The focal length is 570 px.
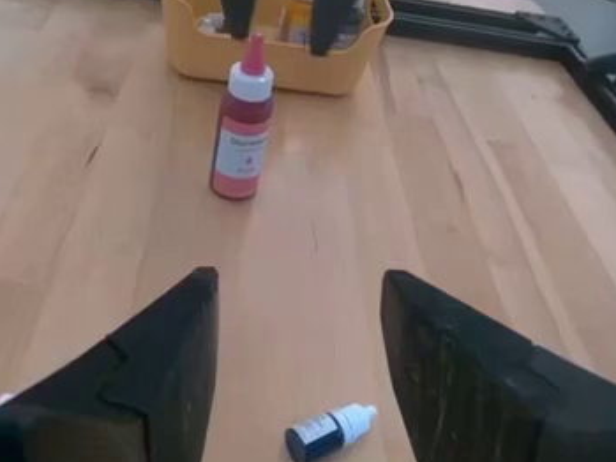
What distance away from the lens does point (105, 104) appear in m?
0.457

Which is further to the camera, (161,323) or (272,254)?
(272,254)

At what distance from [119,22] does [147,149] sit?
0.220 meters

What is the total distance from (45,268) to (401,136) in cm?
32.1

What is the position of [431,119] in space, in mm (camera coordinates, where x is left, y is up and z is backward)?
(-114, 106, -547)

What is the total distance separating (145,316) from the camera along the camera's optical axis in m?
0.082

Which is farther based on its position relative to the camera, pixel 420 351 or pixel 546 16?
pixel 546 16

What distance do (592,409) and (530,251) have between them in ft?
1.298

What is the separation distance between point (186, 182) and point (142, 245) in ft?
0.233

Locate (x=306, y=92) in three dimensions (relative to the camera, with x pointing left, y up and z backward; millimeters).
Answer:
(3, 129, -527)

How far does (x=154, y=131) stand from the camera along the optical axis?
1.453ft

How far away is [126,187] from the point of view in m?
0.391

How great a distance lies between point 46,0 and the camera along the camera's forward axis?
0.567 meters

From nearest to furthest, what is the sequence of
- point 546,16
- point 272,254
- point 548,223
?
point 272,254 < point 548,223 < point 546,16

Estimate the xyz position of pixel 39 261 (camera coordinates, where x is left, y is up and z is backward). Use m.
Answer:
(0.161, -0.019, -0.328)

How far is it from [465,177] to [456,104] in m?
0.121

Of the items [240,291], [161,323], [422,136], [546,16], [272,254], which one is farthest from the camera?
[546,16]

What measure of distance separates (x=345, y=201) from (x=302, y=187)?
0.110ft

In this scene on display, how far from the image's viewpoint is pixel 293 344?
0.328 metres

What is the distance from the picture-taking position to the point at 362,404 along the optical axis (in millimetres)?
310

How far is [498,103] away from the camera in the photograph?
59.7 cm

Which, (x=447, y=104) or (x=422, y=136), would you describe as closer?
(x=422, y=136)

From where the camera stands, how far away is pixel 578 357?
371 mm
